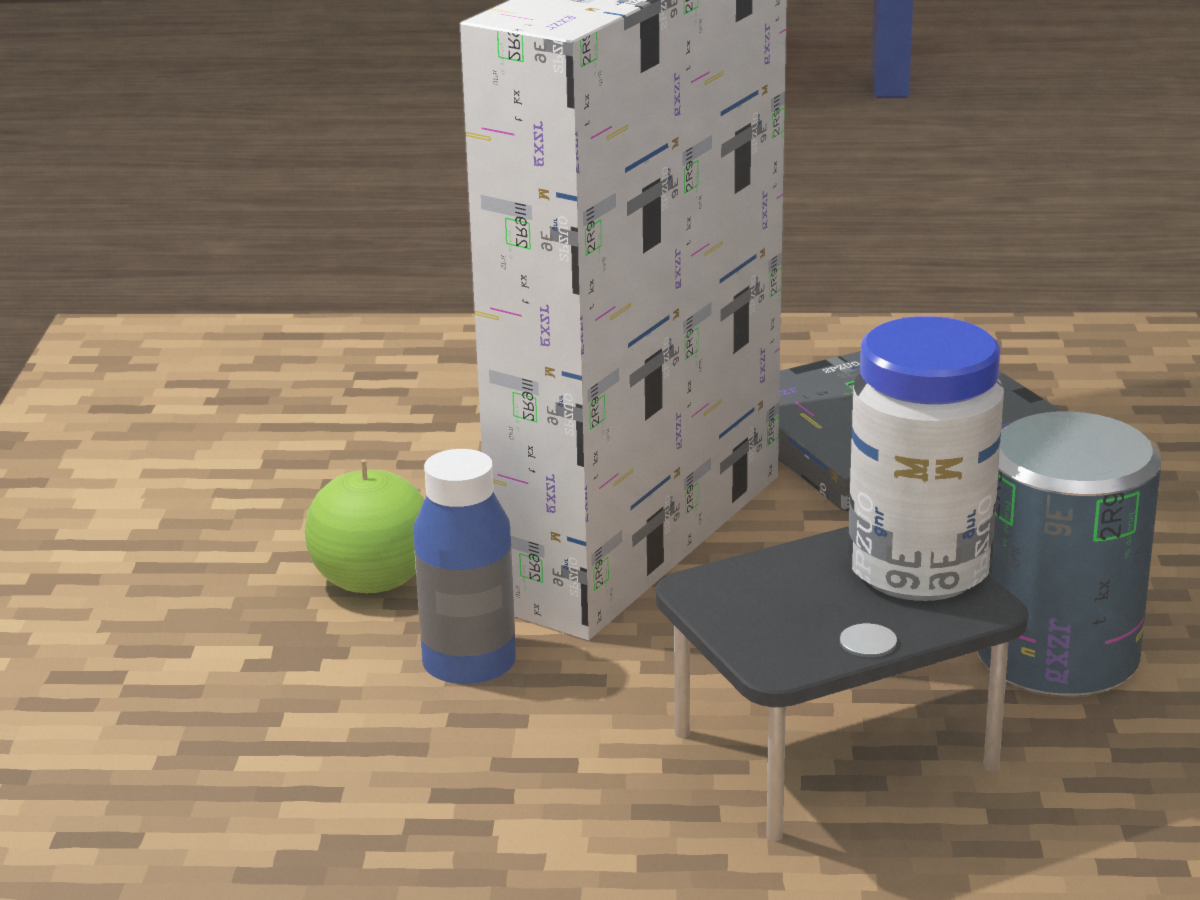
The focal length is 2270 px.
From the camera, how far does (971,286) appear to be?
296.0 centimetres

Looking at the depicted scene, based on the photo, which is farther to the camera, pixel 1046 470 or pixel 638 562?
pixel 638 562

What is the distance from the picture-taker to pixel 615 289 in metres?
1.01

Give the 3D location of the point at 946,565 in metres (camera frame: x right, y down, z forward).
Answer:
(0.142, 0.047, 0.929)

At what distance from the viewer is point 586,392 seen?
3.303 feet

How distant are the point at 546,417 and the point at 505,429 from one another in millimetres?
26

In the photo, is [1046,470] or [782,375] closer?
[1046,470]

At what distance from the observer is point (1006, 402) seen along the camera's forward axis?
1230 mm

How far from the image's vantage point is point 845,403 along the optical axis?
123.3cm

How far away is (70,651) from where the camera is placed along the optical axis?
3.495ft

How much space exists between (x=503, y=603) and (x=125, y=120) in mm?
2746

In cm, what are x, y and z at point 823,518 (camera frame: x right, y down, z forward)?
(11.4, 3.5, 116.3)

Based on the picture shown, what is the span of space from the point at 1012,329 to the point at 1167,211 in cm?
191.3

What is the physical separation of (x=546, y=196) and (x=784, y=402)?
30.5 centimetres

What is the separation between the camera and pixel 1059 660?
1001 millimetres

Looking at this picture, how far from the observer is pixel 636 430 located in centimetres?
105.5

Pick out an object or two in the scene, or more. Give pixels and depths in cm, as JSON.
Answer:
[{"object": "coin", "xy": [868, 640], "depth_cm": 91.3}, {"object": "jar", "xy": [925, 457], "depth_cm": 90.6}]

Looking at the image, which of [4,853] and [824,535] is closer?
[4,853]
